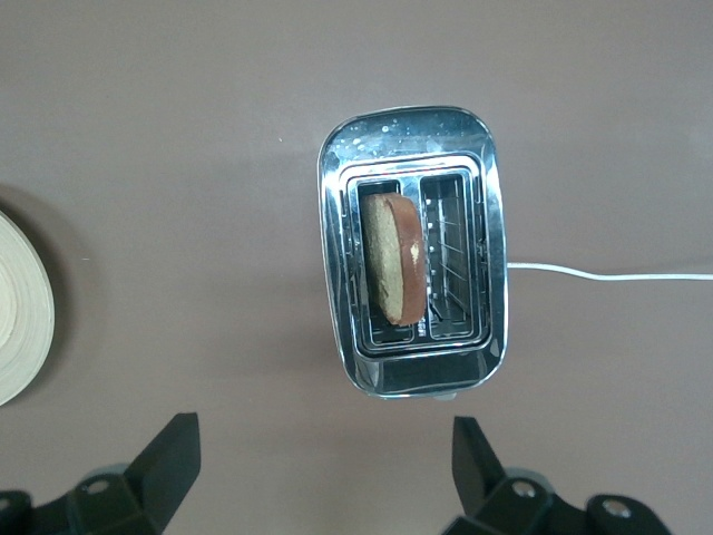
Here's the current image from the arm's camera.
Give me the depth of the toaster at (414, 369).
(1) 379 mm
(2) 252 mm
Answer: 1
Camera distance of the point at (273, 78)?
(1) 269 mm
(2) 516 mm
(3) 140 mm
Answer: 2
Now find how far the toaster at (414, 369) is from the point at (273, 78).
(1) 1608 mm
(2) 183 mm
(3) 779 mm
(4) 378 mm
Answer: 4
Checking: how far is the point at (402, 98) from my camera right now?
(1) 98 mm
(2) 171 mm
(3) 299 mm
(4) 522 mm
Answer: 4
